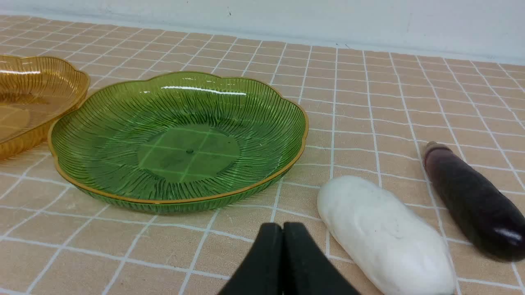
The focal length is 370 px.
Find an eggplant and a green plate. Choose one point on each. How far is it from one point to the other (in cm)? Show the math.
Eggplant: pixel (471, 200), depth ≈ 30.8 cm
Green plate: pixel (263, 184), depth ≈ 31.6 cm
Offset across the image ≈ 17.2 cm
Depth offset = 31.6 − 30.8 = 0.8 cm
Straight-line distance = √(offset across the image² + depth offset²) = √(17.2² + 0.8²) = 17.2 cm
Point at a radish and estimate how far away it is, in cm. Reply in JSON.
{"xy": [385, 238], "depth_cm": 25.2}
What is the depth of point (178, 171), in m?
0.379
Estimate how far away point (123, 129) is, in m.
0.430
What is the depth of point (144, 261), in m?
0.278
